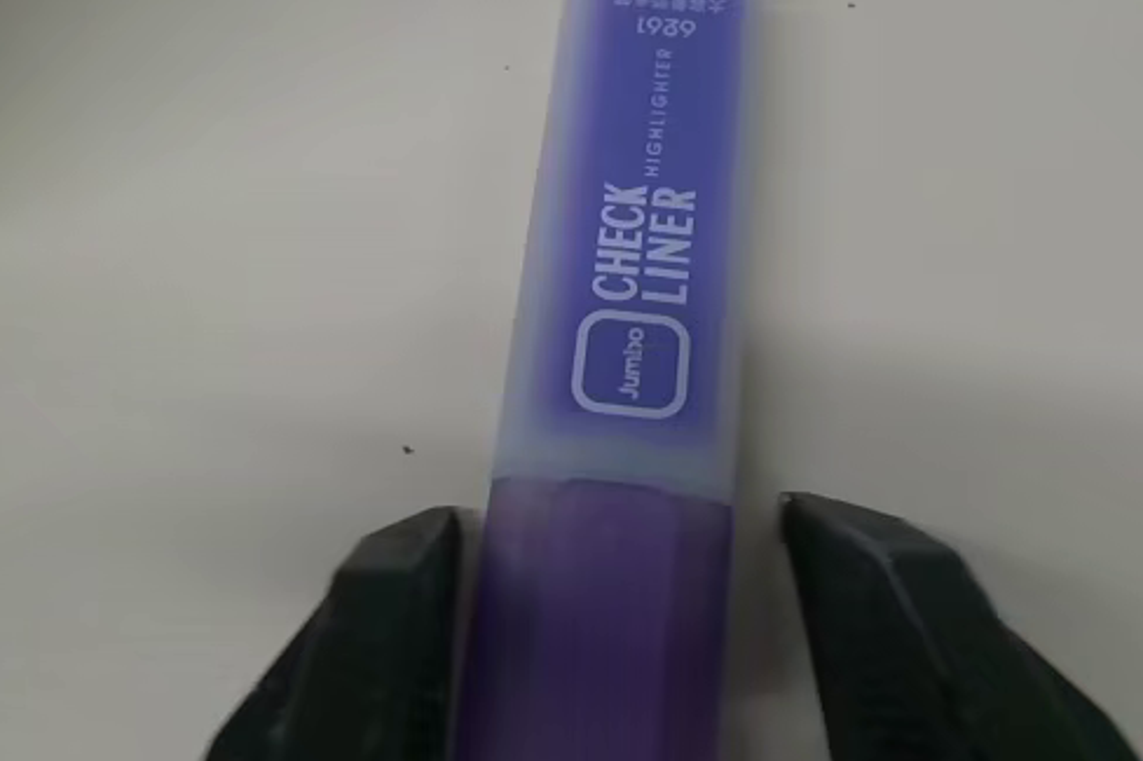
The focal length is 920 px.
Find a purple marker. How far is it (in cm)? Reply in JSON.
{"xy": [586, 734], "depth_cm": 8.6}
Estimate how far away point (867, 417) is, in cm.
11.5
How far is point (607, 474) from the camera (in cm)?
9.4
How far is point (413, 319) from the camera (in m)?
0.12
